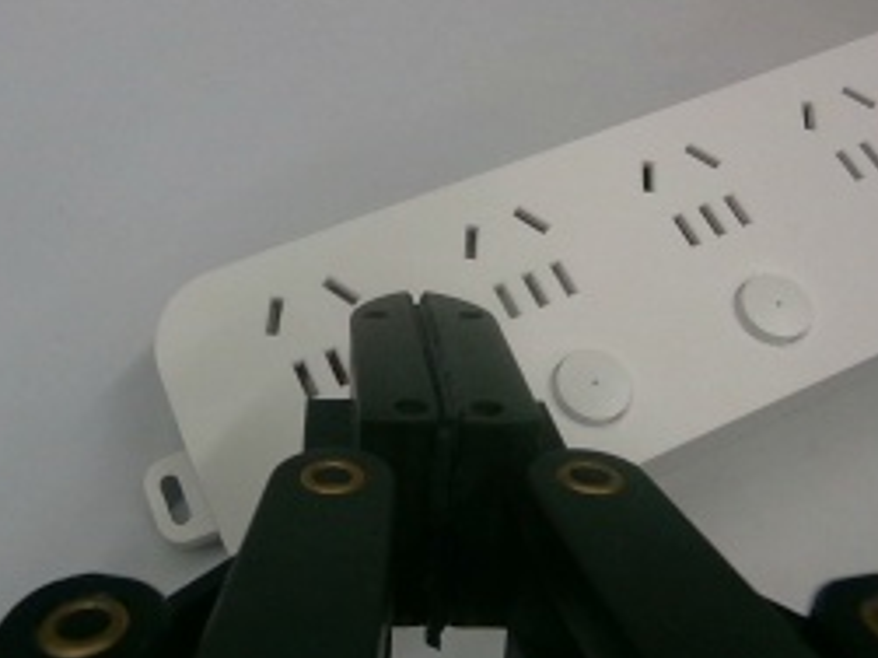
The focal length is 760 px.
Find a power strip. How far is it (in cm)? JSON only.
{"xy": [711, 253], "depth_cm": 15.4}
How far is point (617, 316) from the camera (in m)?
0.15
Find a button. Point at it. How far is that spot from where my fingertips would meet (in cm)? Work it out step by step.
Where the fingertips would meet: pixel (397, 363), depth ≈ 10.8 cm
Button: pixel (592, 383), depth ≈ 14.2 cm
Forward = object depth − fingertip depth = 14.2 − 10.8 = 3.4 cm
Right of the fingertips ≈ 3.8 cm
Down from the fingertips ≈ 0.2 cm
Straight-line distance = √(forward² + right² + down²) = √(3.4² + 3.8² + 0.2²) = 5.1 cm
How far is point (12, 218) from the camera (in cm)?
18.6
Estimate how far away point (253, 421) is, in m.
0.14
